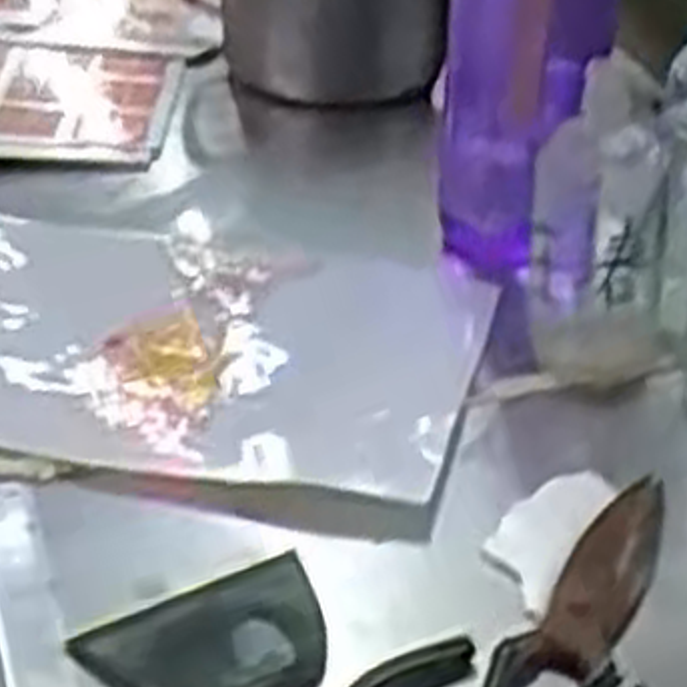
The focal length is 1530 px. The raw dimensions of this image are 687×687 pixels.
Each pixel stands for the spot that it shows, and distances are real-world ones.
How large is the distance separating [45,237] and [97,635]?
267mm

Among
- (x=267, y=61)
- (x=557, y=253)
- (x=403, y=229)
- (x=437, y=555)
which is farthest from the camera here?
(x=267, y=61)

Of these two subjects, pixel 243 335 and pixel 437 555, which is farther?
pixel 243 335

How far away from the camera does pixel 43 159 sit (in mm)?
755

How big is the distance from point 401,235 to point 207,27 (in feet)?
0.710

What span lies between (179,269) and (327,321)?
0.076 meters

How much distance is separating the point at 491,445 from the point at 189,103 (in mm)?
311

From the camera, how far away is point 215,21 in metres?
0.845

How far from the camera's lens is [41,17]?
0.877m

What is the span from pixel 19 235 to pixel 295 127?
0.180 metres

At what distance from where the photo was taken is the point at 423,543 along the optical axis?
0.541 meters

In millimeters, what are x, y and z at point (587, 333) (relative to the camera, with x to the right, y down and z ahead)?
(99, -4, 615)

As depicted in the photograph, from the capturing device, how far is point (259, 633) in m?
0.481

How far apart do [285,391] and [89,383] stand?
78mm

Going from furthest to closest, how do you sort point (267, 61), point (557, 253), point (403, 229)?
point (267, 61) > point (403, 229) > point (557, 253)

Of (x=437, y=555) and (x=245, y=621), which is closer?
(x=245, y=621)

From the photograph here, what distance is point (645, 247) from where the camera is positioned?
60.0cm

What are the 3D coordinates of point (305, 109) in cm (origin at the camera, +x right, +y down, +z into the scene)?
(-2.0, -12.2, 82.2)

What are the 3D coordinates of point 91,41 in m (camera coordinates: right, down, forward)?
(-0.136, -0.162, 0.854)

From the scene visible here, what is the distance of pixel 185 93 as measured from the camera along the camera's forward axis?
81.8 centimetres

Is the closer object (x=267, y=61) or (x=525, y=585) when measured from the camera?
(x=525, y=585)

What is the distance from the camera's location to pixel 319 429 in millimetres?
568

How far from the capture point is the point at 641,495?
0.550 metres
